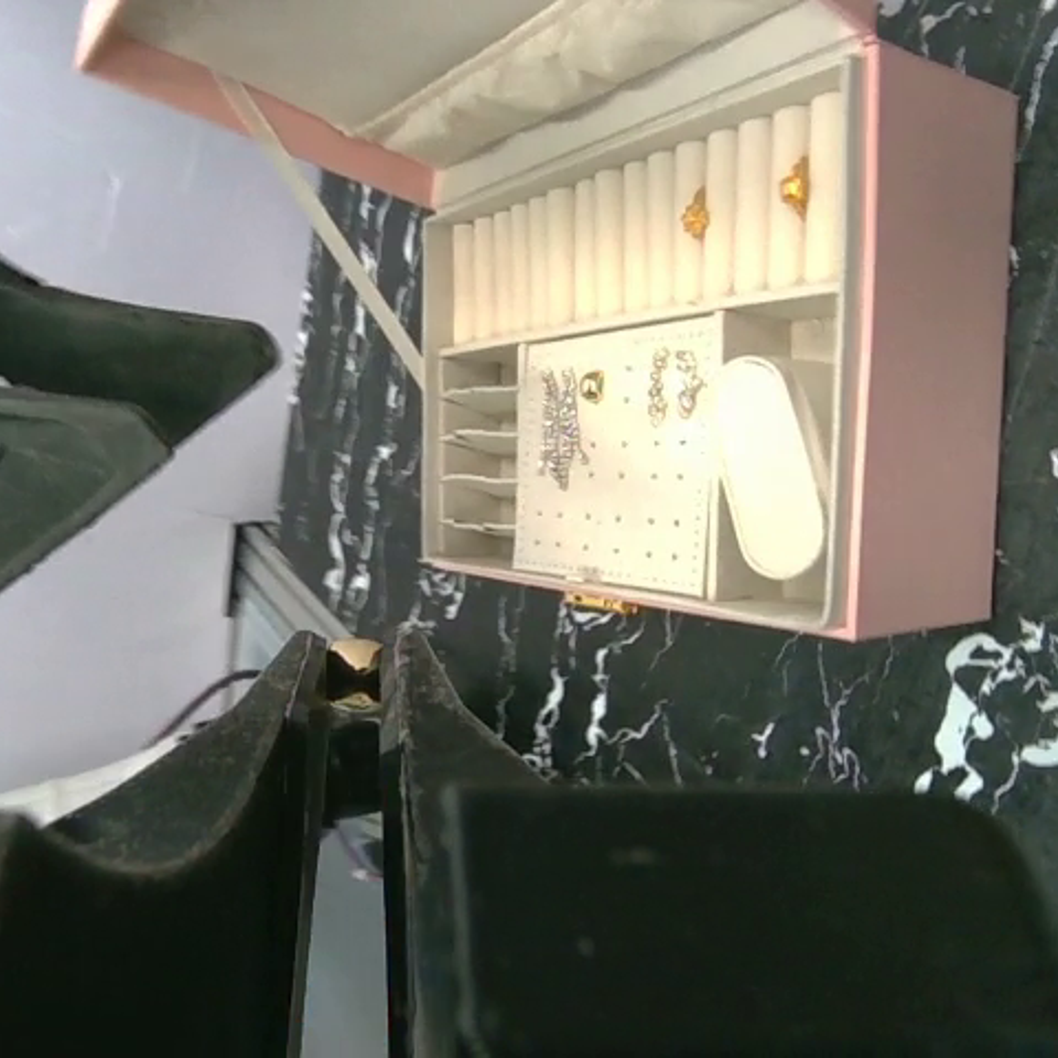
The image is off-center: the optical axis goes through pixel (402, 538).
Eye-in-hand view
Q: What are the camera-frame x, y, z coordinates of the gold stud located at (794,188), in cm? The axes are x forward, y left, z up.
A: [29.6, -12.2, 10.9]
